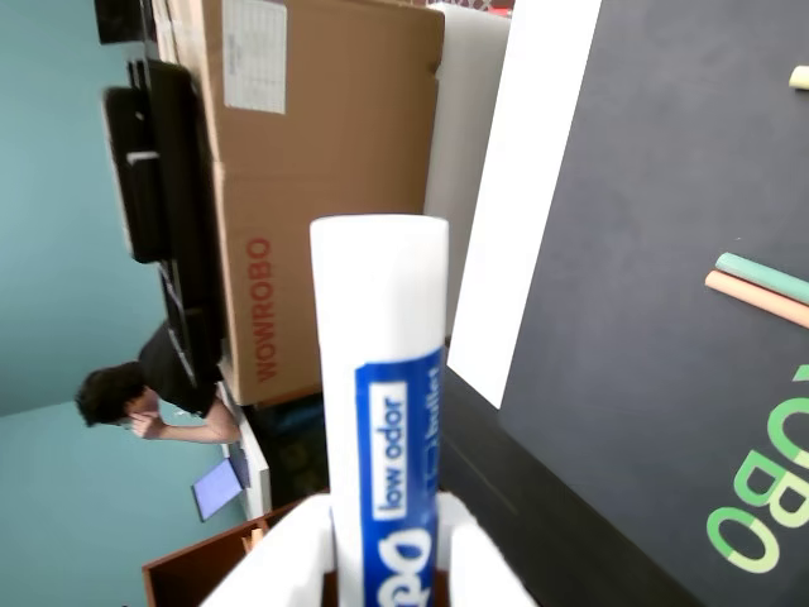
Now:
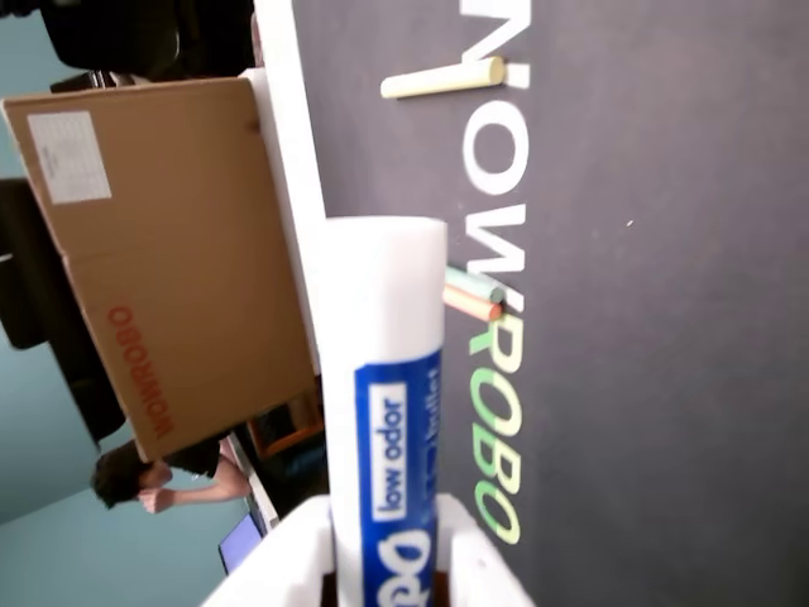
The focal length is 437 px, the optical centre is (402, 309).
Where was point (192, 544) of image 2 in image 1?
[166, 480]
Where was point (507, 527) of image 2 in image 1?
[754, 556]
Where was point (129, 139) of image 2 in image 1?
[318, 50]
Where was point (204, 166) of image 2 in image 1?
[378, 98]
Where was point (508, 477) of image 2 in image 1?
[789, 511]
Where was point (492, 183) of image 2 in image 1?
out of view
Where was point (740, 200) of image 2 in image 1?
out of view
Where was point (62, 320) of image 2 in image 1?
[192, 240]
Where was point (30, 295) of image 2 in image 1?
[167, 205]
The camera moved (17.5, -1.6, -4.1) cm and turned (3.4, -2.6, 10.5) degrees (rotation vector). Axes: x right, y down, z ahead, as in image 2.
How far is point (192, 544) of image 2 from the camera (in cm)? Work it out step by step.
In image 1: (166, 480)
Lens distortion: small
Corrected for the turn = (166, 480) rotated by (-3.4, 2.6, -10.5) degrees = (222, 546)
Shift in x = 222 - 192 = 30 px
Pixels from centre = 222 - 402 = -180 px
Depth = (focal length * move right - pixels from centre * move ahead) / shift = (437 * 17.5 - (-180) * (-4.1)) / 30 = (7647.5 - 738) / 30 = 6909.5 / 30 = 230.3 cm
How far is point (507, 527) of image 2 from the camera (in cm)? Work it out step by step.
In image 1: (754, 556)
Lens distortion: small
Corrected for the turn = (754, 556) rotated by (-3.4, 2.6, -10.5) degrees = (846, 526)
Shift in x = 846 - 507 = 339 px
Pixels from centre = 846 - 402 = 444 px
Depth = (focal length * move right - pixels from centre * move ahead) / shift = (437 * 17.5 - 444 * (-4.1)) / 339 = (7647.5 - (-1820.4)) / 339 = 9467.9 / 339 = 27.9 cm
